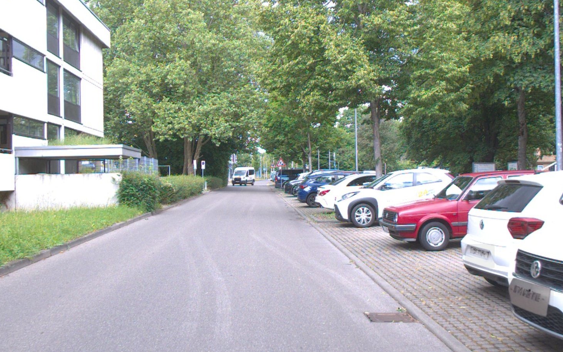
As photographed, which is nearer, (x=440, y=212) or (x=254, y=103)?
(x=440, y=212)

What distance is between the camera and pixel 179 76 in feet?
173

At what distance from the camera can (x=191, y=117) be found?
5259cm

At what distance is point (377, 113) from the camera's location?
21.0 m

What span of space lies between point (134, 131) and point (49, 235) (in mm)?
47447

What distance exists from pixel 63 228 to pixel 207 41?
39976 millimetres

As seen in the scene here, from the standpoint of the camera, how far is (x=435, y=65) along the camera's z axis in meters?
19.4

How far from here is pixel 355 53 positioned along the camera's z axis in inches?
731

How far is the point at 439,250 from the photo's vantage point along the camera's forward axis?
12.0 metres

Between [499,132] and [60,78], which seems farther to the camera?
[499,132]

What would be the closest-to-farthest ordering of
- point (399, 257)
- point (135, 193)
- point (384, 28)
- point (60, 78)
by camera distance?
point (399, 257) → point (384, 28) → point (135, 193) → point (60, 78)

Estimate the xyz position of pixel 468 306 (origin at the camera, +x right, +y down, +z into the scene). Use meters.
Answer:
(2.10, 1.40, 7.08)

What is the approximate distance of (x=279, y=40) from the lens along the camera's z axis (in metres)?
19.9

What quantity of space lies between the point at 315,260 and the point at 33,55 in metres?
19.8

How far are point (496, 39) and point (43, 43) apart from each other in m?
18.1

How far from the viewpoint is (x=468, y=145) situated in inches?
1632

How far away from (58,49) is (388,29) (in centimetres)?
1749

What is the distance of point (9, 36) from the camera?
22419 mm

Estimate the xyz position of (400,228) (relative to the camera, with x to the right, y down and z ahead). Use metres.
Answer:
(2.28, 0.95, 12.01)

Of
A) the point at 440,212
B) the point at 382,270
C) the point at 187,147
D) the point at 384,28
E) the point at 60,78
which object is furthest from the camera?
the point at 187,147

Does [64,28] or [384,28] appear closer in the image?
[384,28]

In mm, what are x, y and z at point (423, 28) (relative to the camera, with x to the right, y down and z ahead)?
(4806, -4754, 21210)

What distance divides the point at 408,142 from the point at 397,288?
3699 centimetres
